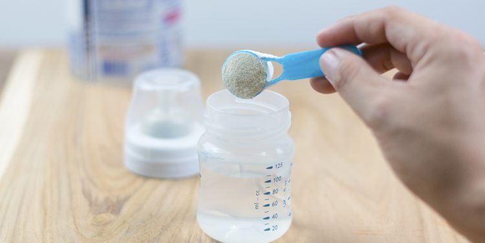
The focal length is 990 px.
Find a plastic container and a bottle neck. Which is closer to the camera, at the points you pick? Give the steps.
Plastic container: at (164, 124), depth ~ 74.7 cm
Bottle neck: at (247, 116), depth ~ 63.2 cm
Depths: 63.2 < 74.7
Closer to the camera: bottle neck
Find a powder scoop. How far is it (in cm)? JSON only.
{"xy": [260, 69], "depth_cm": 62.4}
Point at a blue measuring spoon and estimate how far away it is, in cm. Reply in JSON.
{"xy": [292, 64], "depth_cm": 62.4}
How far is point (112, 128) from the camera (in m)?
0.817
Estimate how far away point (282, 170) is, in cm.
64.8
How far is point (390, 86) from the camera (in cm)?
56.5
